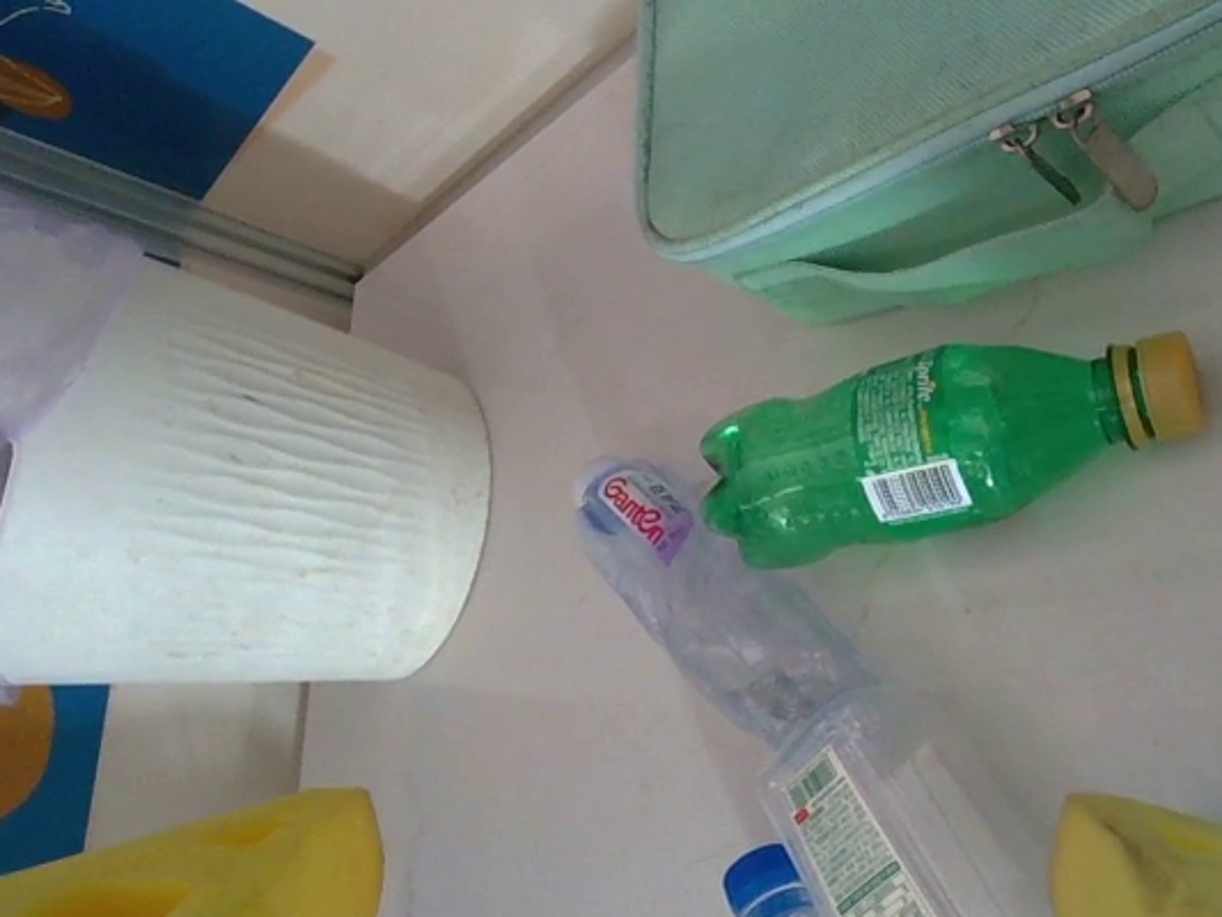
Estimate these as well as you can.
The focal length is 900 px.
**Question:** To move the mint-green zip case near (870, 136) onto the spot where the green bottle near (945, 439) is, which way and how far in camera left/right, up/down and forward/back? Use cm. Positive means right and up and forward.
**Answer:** (2.3, -9.0, 0.2)

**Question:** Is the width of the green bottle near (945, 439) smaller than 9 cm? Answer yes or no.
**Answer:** yes

